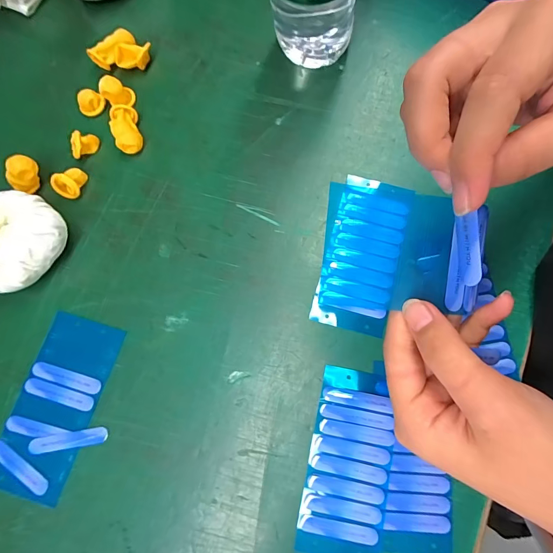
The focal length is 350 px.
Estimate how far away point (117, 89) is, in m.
0.28
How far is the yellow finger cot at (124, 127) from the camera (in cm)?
28.3
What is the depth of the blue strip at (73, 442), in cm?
24.2
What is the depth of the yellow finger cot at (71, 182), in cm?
27.4
